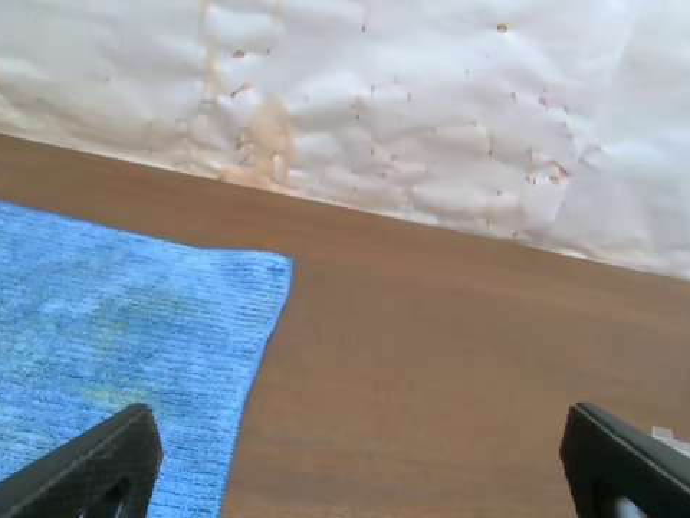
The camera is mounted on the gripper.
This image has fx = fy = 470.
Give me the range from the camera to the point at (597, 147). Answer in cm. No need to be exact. Roughly 57 cm.
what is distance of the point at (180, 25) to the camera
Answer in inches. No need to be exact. The point at (180, 25) sits about 21 in away.
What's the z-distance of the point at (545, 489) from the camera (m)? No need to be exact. The camera is 0.30 m from the point at (545, 489).
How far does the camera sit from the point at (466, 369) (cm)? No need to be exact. 39 cm from the camera.
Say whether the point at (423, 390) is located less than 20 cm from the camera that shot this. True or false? False.
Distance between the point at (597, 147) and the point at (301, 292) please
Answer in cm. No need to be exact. Looks like 42 cm.
